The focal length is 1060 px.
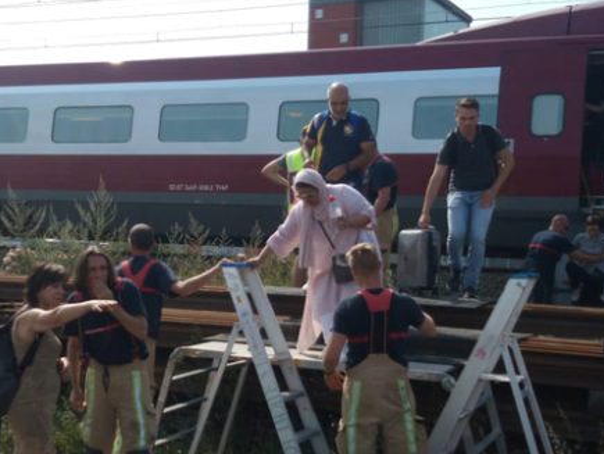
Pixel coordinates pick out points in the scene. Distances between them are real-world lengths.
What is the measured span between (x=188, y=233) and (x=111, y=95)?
2.65 metres

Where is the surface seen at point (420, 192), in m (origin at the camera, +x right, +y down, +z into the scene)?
(1.58, -0.47, 14.51)

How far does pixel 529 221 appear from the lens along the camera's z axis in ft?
45.7

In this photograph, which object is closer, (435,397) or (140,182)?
(435,397)

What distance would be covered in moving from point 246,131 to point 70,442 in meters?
8.45

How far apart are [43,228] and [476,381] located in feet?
37.9

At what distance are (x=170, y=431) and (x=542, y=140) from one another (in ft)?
26.4

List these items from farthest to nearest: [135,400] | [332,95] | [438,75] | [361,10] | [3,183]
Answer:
1. [361,10]
2. [3,183]
3. [438,75]
4. [332,95]
5. [135,400]

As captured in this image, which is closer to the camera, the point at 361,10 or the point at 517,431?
the point at 517,431

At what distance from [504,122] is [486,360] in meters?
8.73

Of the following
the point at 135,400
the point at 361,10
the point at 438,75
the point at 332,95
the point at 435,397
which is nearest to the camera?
the point at 135,400

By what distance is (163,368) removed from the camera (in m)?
7.74

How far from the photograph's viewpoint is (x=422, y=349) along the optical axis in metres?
6.71

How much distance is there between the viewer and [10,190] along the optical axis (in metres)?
15.8

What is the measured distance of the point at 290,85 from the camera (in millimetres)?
15011

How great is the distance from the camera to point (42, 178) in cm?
1665

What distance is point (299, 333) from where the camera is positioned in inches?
286

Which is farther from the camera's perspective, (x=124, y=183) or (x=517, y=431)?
(x=124, y=183)

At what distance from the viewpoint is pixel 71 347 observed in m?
6.10

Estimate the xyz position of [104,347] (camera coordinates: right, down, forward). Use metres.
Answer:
(-1.09, 0.67, 5.75)

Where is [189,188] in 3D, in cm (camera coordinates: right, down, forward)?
(-168, -58, 1561)

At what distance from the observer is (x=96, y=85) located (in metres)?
16.3

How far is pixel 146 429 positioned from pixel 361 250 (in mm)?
1554
